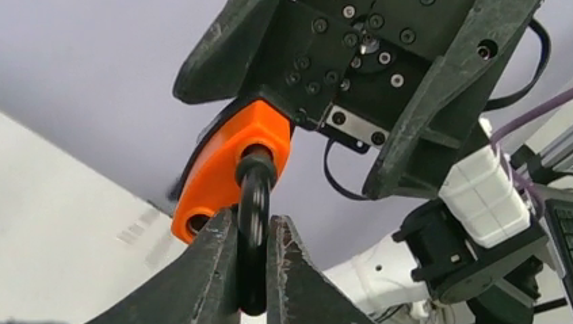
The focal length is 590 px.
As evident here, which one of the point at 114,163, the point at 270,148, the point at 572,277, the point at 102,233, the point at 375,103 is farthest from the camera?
the point at 114,163

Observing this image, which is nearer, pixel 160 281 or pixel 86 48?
pixel 160 281

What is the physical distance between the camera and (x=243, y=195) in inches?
5.29

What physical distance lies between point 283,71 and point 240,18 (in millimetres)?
56

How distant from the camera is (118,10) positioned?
768 millimetres

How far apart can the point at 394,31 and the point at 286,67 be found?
0.161 ft

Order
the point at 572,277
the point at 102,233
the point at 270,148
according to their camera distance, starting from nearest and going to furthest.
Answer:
the point at 270,148 → the point at 572,277 → the point at 102,233

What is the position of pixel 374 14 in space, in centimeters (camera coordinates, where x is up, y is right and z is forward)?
(6.3, 3.7, 25.0)

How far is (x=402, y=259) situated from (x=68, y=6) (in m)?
0.539

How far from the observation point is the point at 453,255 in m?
0.574

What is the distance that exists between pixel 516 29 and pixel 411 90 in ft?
0.176

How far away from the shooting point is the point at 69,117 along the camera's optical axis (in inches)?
33.96

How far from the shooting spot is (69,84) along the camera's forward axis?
83.4 centimetres

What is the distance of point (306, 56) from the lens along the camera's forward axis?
25.7 cm

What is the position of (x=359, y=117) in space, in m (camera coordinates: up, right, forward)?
(0.020, 0.032, 0.262)

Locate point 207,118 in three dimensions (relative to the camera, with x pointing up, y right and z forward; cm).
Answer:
(6.3, -11.3, 84.3)

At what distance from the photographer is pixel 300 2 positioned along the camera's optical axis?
25.7 cm

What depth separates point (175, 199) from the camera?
3.034 feet

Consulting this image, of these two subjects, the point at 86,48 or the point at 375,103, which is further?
the point at 86,48

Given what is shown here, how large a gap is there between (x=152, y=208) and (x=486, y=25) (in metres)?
0.719

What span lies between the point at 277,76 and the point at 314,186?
63.0cm

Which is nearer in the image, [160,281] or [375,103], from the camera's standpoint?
[160,281]

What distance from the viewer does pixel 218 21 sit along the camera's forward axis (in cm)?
20.5
